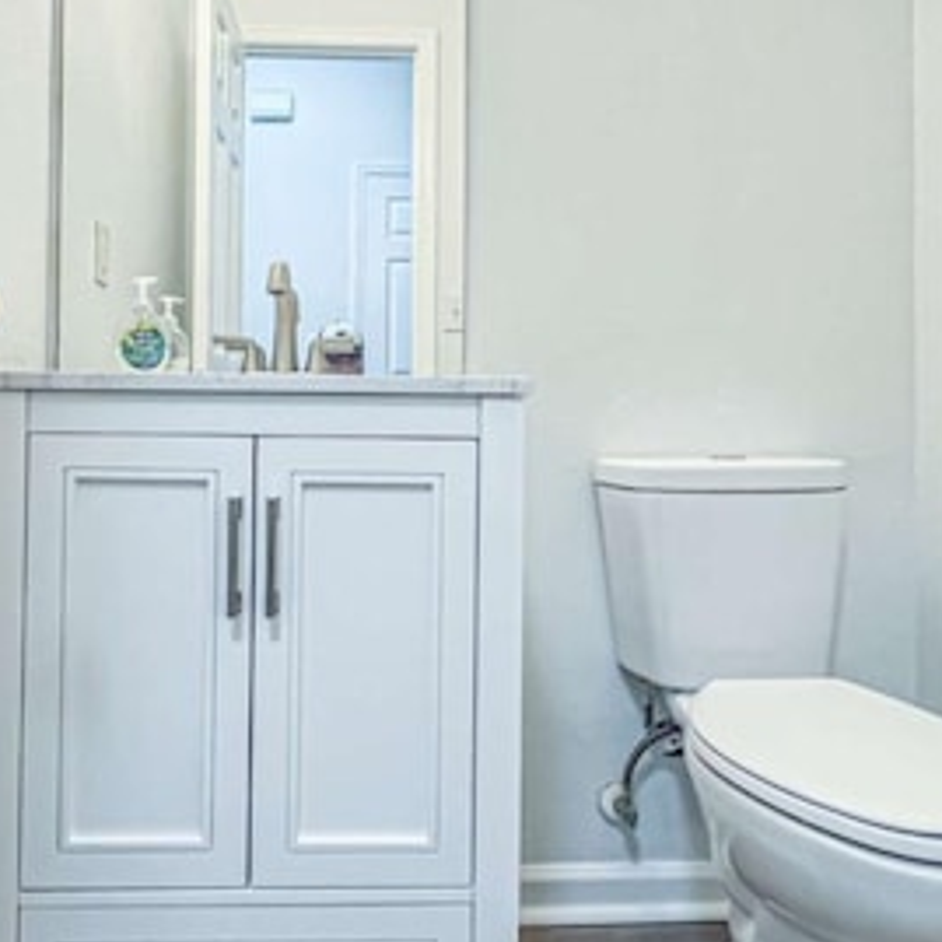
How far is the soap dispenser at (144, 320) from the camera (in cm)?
146.2
